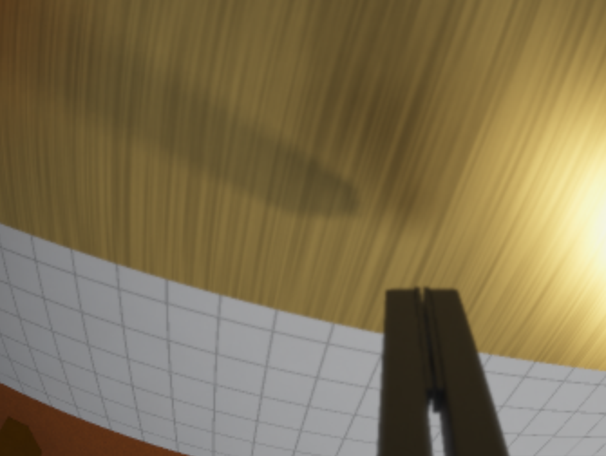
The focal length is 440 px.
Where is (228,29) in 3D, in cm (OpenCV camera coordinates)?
(-1.6, -3.9, 8.3)

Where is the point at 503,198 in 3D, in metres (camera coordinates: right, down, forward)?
(0.045, -0.007, 0.092)

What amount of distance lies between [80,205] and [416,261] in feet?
0.292

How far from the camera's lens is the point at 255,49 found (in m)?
0.084

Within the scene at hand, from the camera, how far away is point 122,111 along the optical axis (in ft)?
0.311

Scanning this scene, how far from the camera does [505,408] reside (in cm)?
13.1

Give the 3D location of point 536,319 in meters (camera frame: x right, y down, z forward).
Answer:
(0.063, 0.026, 0.108)

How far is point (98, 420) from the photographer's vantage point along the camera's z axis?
17.0 cm

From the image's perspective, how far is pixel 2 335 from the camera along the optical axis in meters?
0.151

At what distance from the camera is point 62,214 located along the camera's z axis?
0.113 meters

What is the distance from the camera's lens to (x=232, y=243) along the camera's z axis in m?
0.109

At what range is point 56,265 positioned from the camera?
0.408 feet

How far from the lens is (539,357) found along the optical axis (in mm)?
115
